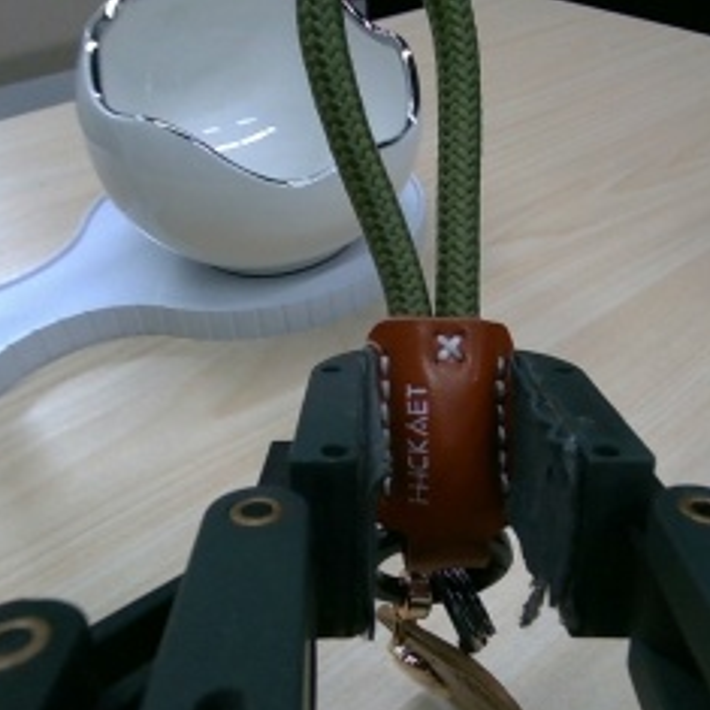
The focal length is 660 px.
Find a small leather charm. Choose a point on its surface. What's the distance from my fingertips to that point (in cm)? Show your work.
Where the fingertips would meet: at (445, 403), depth ≈ 11.4 cm
Small leather charm: at (445, 355), depth ≈ 9.1 cm
Ahead = object depth − fingertip depth = 9.1 − 11.4 = -2.3 cm
Right of the fingertips ≈ -0.2 cm
Down from the fingertips ≈ -0.8 cm
Total distance = √(ahead² + right² + down²) = √((-2.3)² + (-0.2)² + (-0.8)²) = 2.4 cm
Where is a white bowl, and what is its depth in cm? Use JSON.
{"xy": [200, 164], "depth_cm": 22.0}
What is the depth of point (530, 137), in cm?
43.0
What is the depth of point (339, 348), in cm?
27.1
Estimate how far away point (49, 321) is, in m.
0.26
